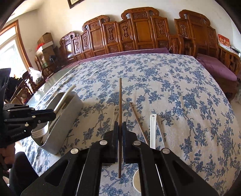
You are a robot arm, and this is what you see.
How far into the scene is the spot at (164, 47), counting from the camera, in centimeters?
94.8 cm
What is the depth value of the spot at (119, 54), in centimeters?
106.2 cm
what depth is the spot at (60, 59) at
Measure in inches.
62.5 in
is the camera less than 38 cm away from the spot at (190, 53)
no
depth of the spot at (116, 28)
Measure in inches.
39.7 in
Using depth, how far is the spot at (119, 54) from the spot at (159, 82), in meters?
0.937 m
